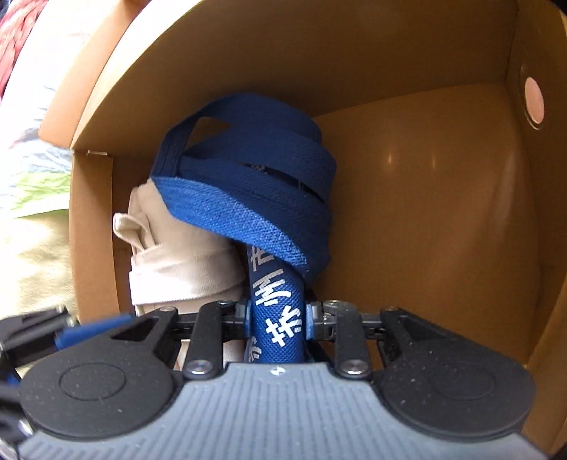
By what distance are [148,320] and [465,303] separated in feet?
0.521

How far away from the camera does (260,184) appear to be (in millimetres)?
102

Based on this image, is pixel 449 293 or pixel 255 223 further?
pixel 449 293

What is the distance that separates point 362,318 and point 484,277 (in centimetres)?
9.0

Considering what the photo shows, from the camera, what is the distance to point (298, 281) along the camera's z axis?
0.351 feet

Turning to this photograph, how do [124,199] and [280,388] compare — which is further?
[124,199]

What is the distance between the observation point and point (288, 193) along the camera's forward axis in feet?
0.344

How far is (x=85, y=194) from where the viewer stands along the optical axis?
17.4cm

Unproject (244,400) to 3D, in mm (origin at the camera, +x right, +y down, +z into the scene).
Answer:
(-8, 36, 45)

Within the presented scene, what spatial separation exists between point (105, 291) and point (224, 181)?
162mm

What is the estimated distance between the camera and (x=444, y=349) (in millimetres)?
55

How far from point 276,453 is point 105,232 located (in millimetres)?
216

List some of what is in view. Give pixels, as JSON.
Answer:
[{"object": "open brown cardboard box", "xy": [443, 219]}]

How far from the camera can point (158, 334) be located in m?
0.069

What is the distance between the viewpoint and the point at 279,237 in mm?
100

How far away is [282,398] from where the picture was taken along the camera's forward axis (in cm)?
4.6

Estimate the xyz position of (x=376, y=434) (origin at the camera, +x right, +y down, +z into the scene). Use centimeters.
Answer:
(1.8, 3.9, 3.5)

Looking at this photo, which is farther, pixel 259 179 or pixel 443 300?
pixel 443 300
